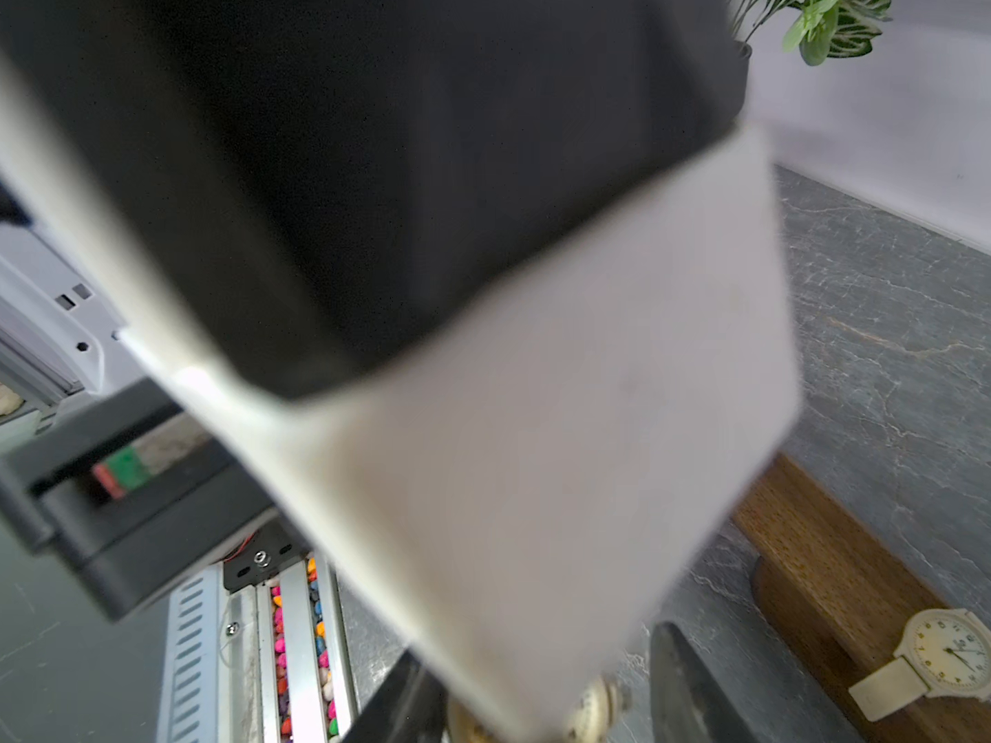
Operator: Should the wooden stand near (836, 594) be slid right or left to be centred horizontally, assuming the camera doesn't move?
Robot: Left
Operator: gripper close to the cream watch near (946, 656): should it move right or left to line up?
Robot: Right
